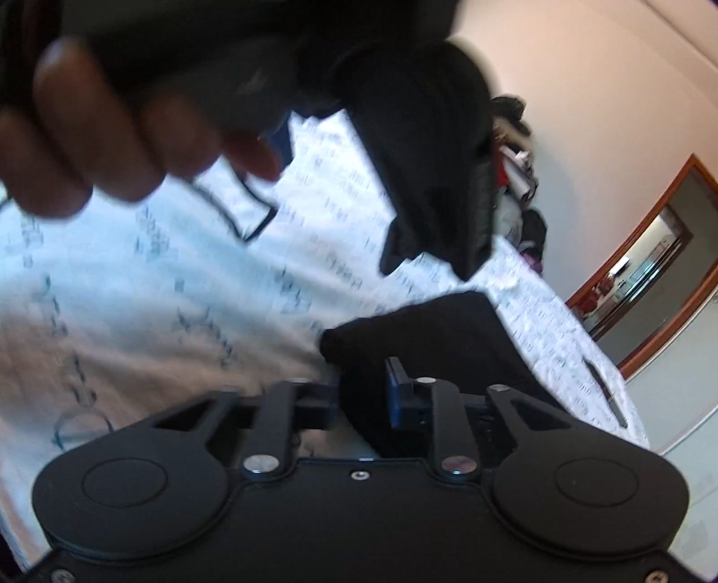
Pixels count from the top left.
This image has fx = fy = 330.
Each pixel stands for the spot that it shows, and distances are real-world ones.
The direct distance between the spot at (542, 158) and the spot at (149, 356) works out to 2.67 metres.
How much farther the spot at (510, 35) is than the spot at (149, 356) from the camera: 1.88 metres.
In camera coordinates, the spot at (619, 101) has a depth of 1.66 metres.
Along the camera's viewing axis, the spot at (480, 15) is 2.10 metres out.
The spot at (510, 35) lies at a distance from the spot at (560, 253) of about 1.93 metres.
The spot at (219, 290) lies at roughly 0.19 metres from the camera.
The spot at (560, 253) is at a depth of 2.20 metres.
